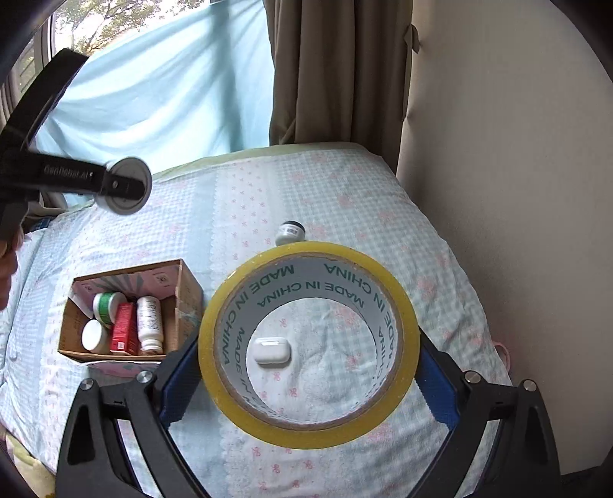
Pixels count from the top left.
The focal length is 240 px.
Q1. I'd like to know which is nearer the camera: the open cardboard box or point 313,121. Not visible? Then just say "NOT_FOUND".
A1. The open cardboard box

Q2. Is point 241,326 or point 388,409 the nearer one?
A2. Point 388,409

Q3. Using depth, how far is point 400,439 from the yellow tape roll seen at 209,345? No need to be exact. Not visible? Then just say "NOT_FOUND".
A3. About 333 mm

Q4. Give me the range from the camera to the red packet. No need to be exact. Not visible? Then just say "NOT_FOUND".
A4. About 330 mm

